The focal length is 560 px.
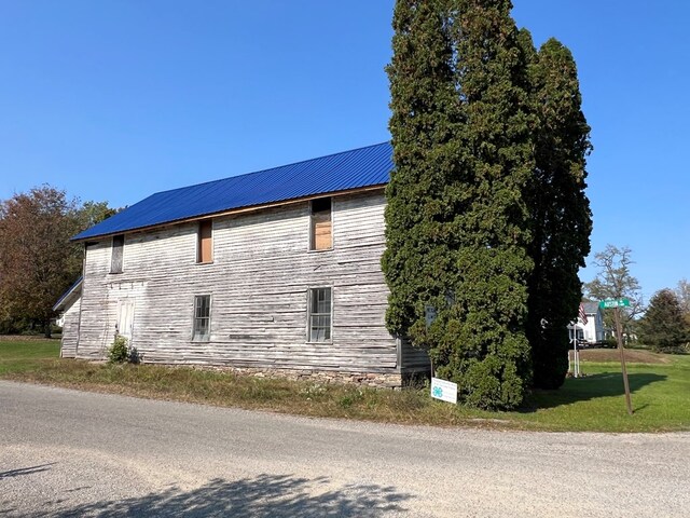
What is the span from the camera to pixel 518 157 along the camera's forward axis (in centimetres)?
1344

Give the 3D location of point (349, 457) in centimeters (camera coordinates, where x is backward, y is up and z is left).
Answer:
(-776, -276, -7)

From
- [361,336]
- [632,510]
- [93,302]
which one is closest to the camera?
[632,510]

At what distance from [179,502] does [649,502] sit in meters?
4.88

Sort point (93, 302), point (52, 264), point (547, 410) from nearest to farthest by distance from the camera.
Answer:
point (547, 410), point (93, 302), point (52, 264)

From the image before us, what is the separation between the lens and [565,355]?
1789 centimetres

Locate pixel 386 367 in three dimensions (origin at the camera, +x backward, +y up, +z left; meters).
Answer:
(-16.42, -3.20, -1.23)

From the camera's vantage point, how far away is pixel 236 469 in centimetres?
690

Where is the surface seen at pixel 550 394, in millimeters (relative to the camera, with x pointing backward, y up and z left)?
(-17062, -4157, -6309)

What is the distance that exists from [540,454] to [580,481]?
5.62 ft

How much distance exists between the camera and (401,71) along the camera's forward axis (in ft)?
48.4

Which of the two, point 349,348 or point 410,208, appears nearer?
point 410,208

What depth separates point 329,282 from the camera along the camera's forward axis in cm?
1803

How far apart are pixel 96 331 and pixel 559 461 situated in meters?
22.7

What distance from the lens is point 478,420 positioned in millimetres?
11648

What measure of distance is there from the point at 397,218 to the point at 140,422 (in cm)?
779

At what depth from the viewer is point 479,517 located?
5160 mm

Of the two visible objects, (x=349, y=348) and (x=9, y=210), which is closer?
(x=349, y=348)

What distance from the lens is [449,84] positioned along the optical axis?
46.9 feet

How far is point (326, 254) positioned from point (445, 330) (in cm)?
599

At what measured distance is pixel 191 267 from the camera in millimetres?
22000

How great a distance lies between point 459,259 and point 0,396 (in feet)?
39.8

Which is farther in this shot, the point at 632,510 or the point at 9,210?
the point at 9,210
